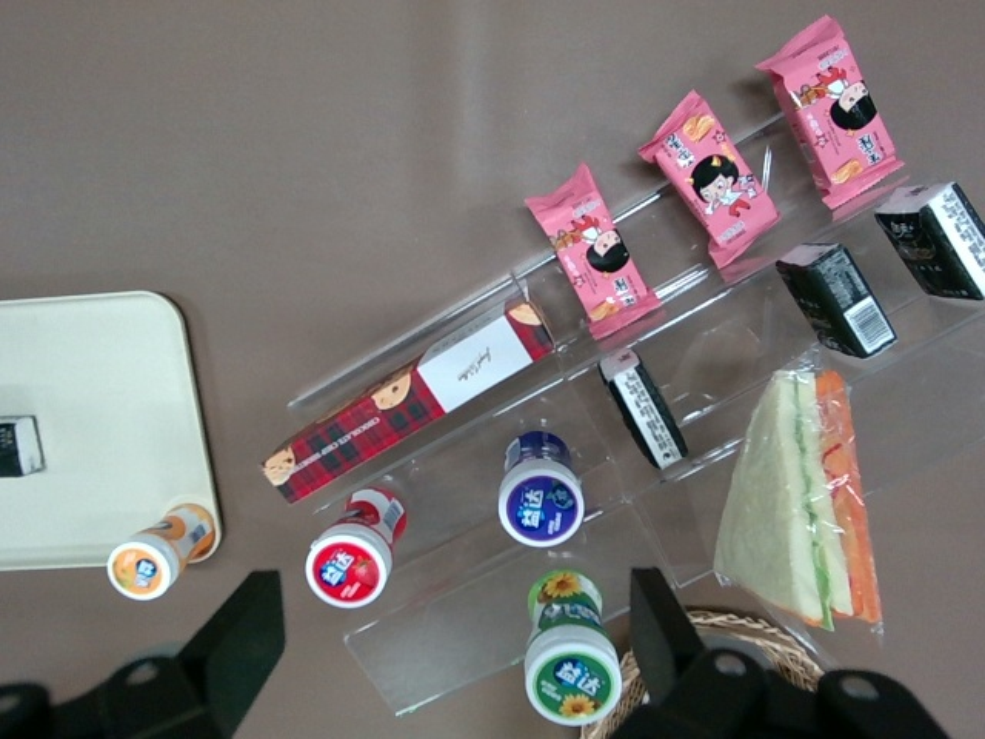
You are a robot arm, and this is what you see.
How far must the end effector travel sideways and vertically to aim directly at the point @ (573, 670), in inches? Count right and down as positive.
[2.0, 5.4]
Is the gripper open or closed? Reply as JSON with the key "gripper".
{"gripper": "open"}
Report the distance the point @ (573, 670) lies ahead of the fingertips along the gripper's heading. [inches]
6.4
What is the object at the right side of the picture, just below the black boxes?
A wrapped sandwich
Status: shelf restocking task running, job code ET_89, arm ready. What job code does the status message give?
ET_89
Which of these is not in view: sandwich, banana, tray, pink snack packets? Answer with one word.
Banana
